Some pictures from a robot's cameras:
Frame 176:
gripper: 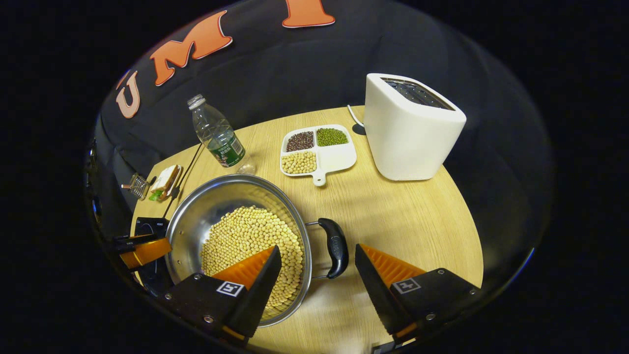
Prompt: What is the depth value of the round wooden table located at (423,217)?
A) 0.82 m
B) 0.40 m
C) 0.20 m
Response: C

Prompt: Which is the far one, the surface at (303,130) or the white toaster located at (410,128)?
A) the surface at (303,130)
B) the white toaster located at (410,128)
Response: A

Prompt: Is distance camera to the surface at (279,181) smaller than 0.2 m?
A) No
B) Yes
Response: A

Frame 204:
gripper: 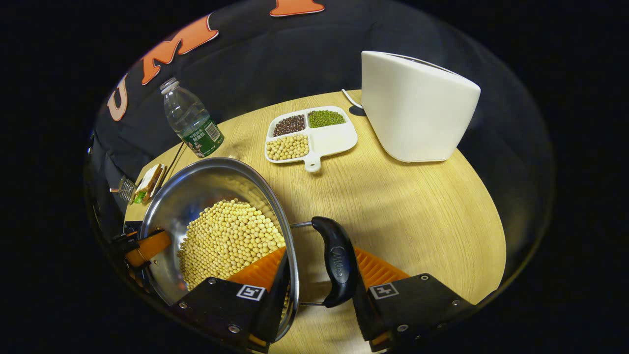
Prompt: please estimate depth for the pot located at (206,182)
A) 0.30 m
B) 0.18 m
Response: B

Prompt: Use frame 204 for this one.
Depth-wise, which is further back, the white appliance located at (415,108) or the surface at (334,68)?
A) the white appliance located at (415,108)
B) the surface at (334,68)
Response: B

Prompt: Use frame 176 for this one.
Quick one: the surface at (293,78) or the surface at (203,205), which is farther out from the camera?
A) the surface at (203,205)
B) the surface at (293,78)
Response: B

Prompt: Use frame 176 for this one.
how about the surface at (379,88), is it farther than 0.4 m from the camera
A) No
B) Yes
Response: A

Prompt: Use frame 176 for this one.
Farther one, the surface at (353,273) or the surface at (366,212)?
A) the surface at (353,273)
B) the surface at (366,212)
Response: B

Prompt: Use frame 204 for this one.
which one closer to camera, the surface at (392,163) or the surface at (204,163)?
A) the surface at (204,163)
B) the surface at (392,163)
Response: A

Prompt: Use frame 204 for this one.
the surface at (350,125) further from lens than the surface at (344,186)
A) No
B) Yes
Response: B

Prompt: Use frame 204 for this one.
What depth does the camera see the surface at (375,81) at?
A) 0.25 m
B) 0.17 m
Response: B

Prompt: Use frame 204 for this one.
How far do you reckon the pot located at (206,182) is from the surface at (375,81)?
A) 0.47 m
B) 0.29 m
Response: B

